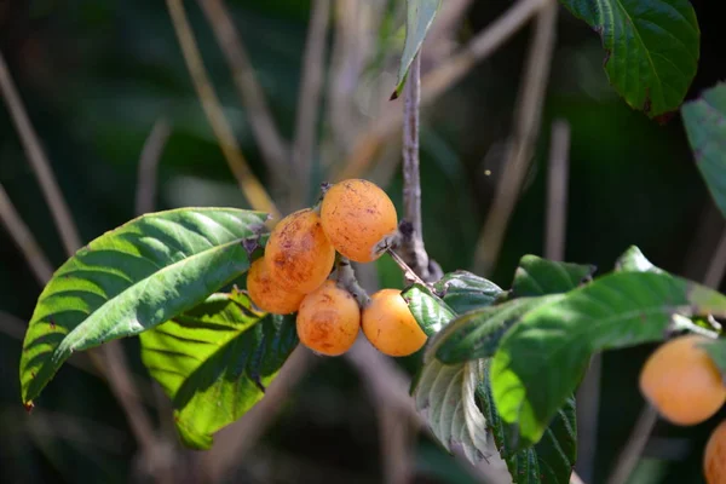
| distance camera to the ripe yellow fruit at <357, 218> | 51.9 cm |
| camera range to the green leaf at <134, 283> | 54.9 cm |
| point <428, 321> camera depth | 51.8 cm |
| lens-to-fruit with brown spot at <299, 252> distance | 53.3 cm |
| point <170, 369> depth | 62.6 cm |
| 3D dist the ripe yellow fruit at <357, 218> to the fruit with brown spot at <299, 252> | 3.1 cm |
| point <291, 274> range from camera | 53.6 cm |
| depth reading for point <257, 258> | 57.1 cm |
